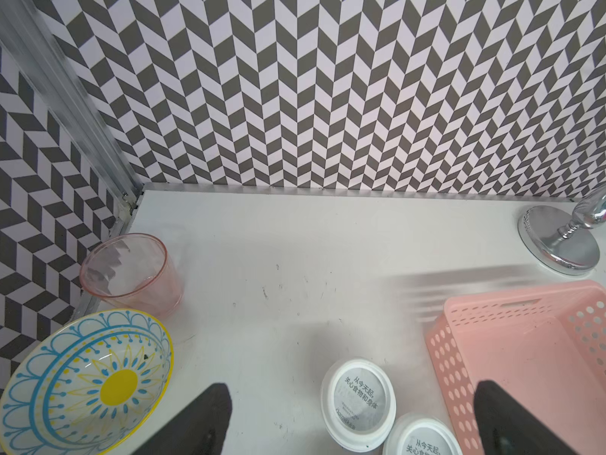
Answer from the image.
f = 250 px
- Could you estimate how far the spot at pixel <328, 228> is from the camera? (in inches) Return JSON.
- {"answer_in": 17.2}
- Please determine how far apart the spot at pixel <461, 270> and the spot at pixel <477, 433> are. (in inches) Return JSON.
- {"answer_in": 9.6}
- Could you work out the distance between the spot at pixel <155, 203> and the spot at pixel <503, 116>? (in inches) Return JSON.
- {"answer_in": 23.5}
- distance camera the spot at pixel <477, 433>
(in inches) Return JSON.
- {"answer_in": 8.5}
- In this image, which is closer: the spot at pixel <170, 54> or the spot at pixel <155, 203>? Return JSON.
- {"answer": "spot at pixel <170, 54>"}
- What depth does the camera see the spot at pixel <503, 116> at? (in inches) Return JSON.
- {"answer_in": 15.8}
